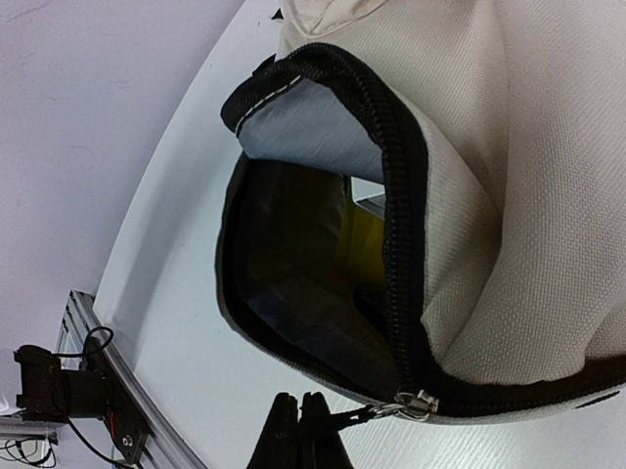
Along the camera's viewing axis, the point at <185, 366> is 0.312 metres out.
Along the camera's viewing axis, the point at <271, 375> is 0.257 metres out.
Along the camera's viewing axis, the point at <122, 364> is 0.371 metres out.
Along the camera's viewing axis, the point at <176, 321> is 0.337 metres out.
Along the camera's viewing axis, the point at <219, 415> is 0.273 metres out.
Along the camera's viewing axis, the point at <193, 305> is 0.329 metres out.
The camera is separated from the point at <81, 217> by 0.434 metres.
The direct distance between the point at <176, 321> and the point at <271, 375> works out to 0.138 metres.
